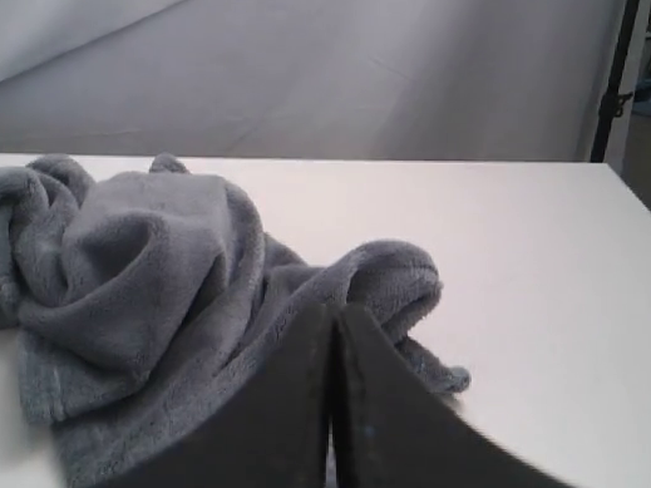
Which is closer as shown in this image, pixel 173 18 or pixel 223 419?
pixel 223 419

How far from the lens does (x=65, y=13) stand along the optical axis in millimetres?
1058

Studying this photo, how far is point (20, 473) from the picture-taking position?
342mm

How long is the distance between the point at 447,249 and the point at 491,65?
0.671 m

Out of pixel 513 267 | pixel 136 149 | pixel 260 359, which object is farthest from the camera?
pixel 136 149

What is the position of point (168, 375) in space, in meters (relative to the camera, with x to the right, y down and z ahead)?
(-0.092, 0.077, 0.370)

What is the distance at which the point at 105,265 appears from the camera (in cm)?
38.7

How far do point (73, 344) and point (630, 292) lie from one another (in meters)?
0.402

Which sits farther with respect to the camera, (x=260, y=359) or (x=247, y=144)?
(x=247, y=144)

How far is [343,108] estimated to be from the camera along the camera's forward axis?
3.742ft

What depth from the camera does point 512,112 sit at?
1132 mm

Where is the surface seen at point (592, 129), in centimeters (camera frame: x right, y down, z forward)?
(49.8, -21.3, 114.9)

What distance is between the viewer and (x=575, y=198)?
24.36 inches

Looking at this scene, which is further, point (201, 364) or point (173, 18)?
point (173, 18)

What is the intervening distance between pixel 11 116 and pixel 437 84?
79.7 cm

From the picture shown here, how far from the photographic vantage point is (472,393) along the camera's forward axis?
1.291 ft

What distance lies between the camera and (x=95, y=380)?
358 millimetres

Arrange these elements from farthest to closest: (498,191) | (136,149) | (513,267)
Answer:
(136,149)
(498,191)
(513,267)

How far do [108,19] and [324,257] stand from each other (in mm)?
772

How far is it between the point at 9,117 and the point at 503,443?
1121 millimetres

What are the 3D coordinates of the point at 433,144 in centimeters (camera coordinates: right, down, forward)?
(20.5, -18.9, 116.7)

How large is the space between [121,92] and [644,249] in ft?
3.051

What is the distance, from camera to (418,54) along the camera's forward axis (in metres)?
1.086
